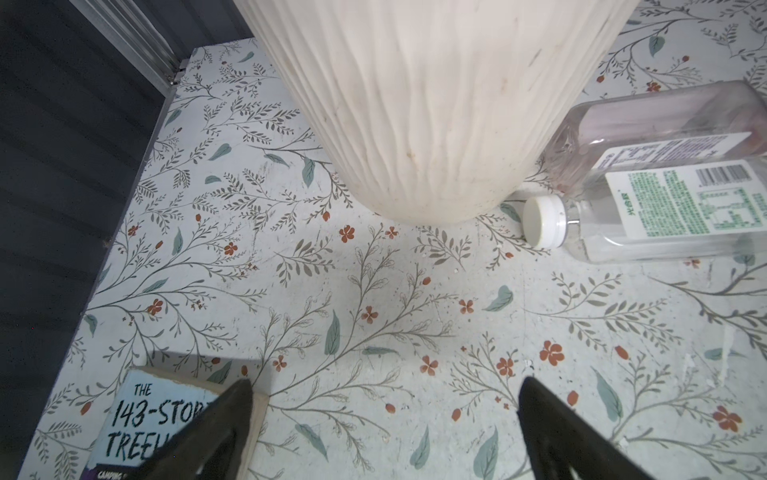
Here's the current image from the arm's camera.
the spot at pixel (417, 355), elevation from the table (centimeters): 0.0
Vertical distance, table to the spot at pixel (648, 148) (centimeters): 5.2
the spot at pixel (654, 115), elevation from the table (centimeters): 5.8
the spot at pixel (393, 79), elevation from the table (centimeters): 15.7
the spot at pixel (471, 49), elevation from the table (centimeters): 16.5
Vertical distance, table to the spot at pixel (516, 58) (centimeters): 15.7
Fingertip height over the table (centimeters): 13.2
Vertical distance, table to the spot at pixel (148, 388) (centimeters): 2.4
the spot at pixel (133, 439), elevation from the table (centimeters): 2.4
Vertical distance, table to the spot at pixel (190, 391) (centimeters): 2.9
